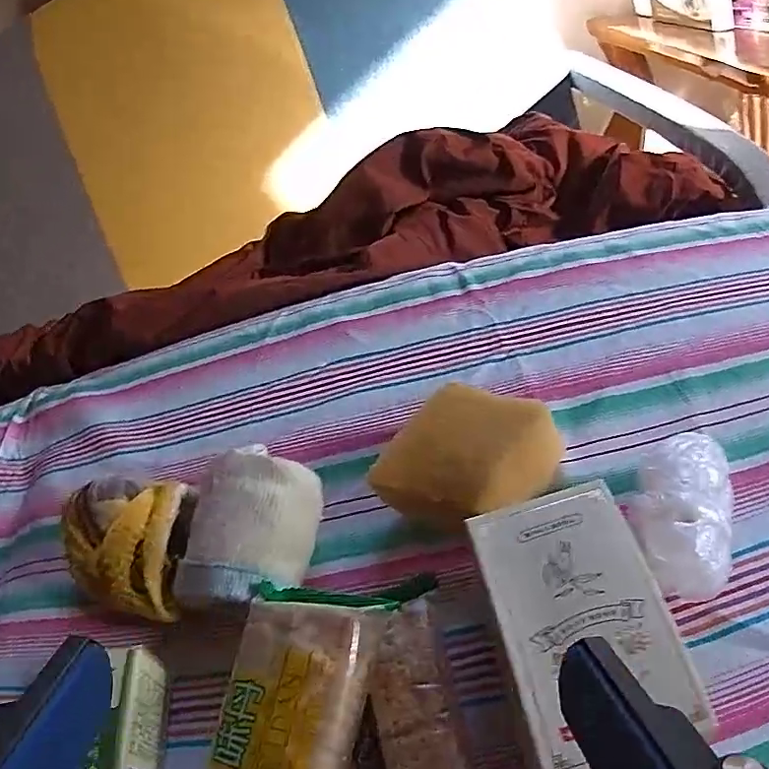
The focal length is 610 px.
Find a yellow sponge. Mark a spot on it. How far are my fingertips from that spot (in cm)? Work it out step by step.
Where the fingertips would meet: at (338, 634), depth ≈ 12.9 cm
Yellow sponge: at (470, 453), depth ≈ 24.0 cm
Ahead = object depth - fingertip depth = 24.0 - 12.9 = 11.1 cm
Right of the fingertips ≈ 5.4 cm
Down from the fingertips ≈ -4.2 cm
Straight-line distance = √(ahead² + right² + down²) = √(11.1² + 5.4² + (-4.2)²) = 13.0 cm
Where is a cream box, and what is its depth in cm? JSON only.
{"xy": [562, 564], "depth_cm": 18.0}
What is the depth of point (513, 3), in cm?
67.0
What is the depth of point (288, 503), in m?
0.248
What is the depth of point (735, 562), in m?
0.205
